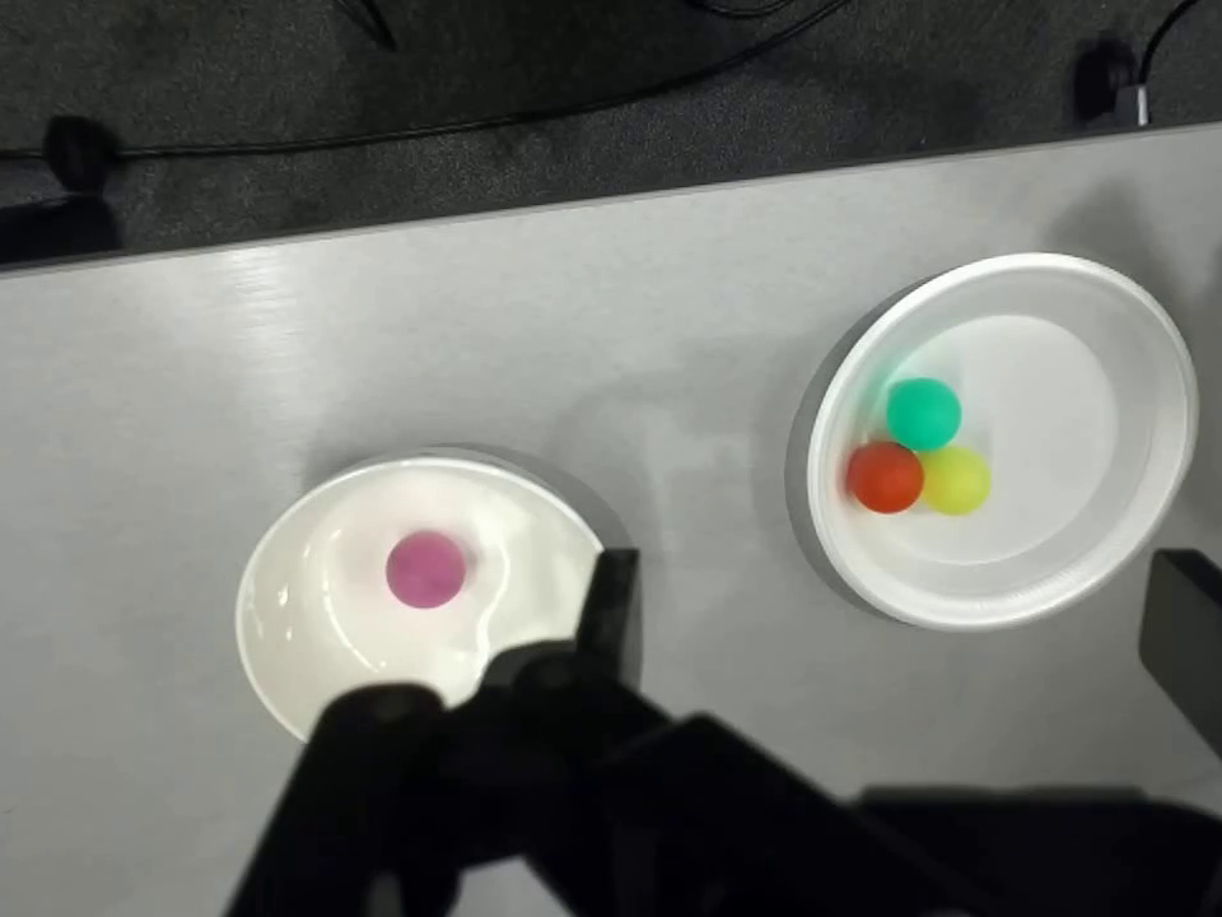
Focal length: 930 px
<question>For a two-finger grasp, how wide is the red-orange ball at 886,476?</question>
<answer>Around 42 mm, I'd say.</answer>
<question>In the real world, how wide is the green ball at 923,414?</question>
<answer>Approximately 40 mm.</answer>
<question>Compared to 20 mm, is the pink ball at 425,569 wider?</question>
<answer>Yep</answer>
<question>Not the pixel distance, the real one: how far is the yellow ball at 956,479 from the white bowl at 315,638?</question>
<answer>About 345 mm.</answer>
